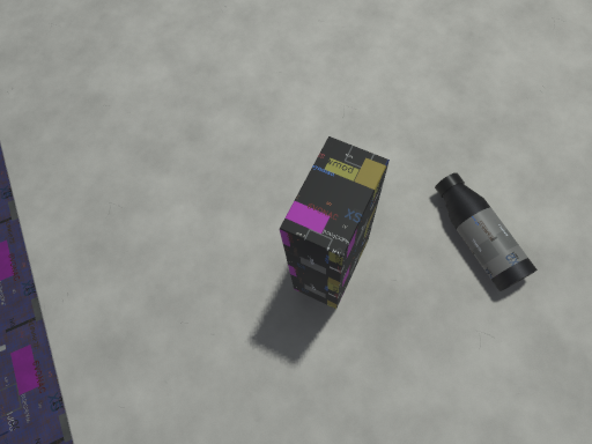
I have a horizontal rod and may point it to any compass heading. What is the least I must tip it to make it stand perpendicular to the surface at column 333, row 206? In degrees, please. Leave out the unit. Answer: 90
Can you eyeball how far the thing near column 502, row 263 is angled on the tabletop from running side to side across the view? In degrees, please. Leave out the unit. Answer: 63
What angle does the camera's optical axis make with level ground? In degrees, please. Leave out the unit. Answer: 68
